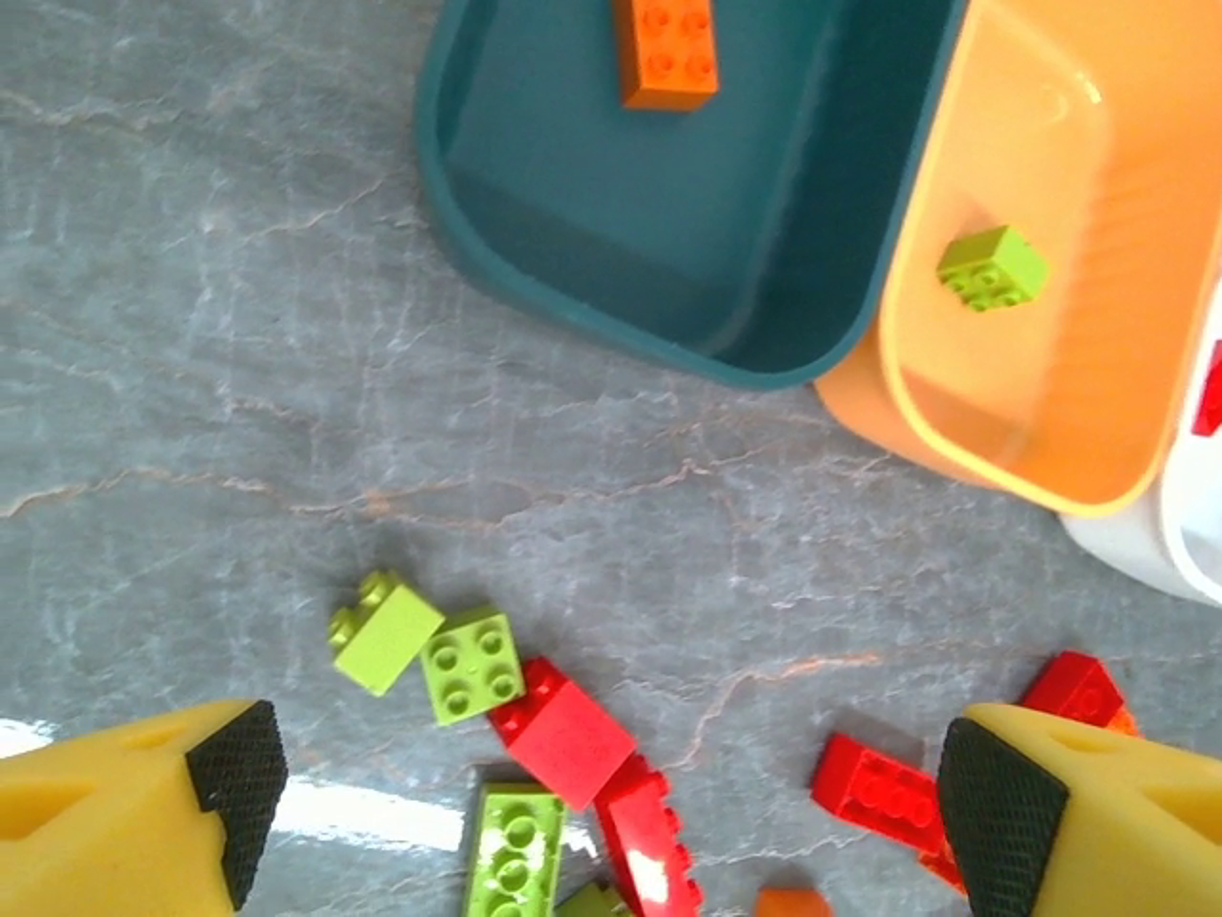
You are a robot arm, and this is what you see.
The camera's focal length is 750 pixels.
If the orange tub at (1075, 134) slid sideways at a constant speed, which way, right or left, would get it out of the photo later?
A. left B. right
A. left
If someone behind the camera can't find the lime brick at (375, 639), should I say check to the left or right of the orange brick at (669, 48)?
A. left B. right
A. left
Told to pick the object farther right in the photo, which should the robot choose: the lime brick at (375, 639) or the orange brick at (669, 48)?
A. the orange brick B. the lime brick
A. the orange brick
